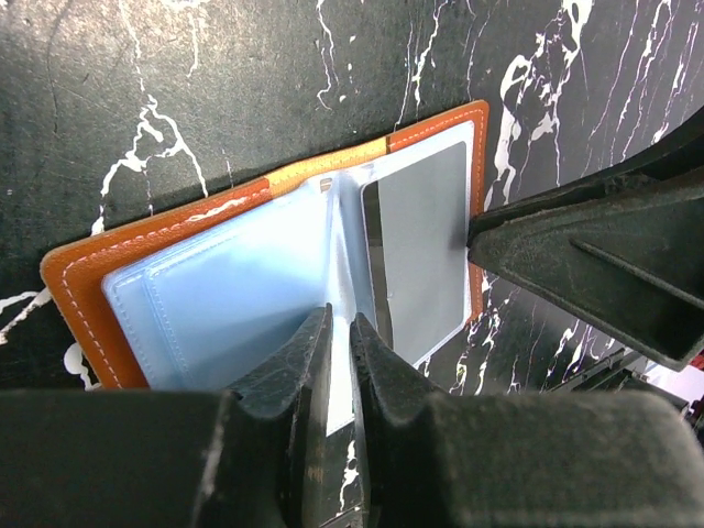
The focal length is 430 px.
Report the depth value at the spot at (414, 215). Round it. 6 inches.
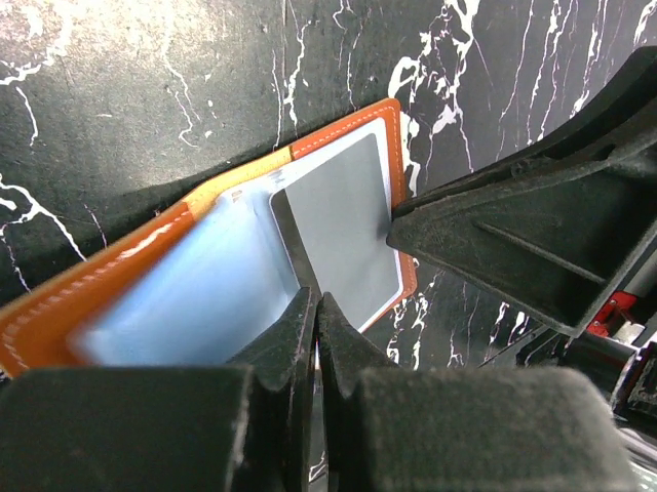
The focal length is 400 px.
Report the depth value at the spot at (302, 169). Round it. 6 inches.
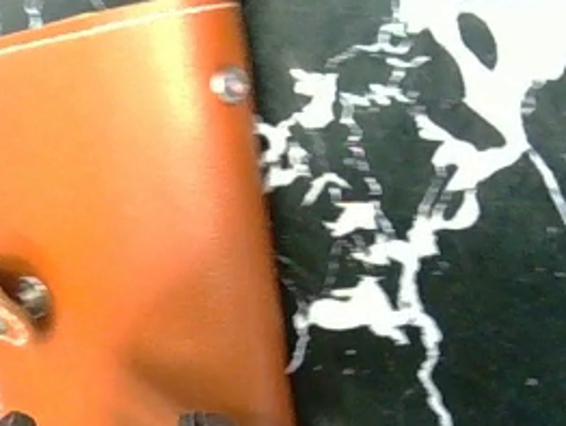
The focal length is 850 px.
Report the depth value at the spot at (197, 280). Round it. 6 inches.
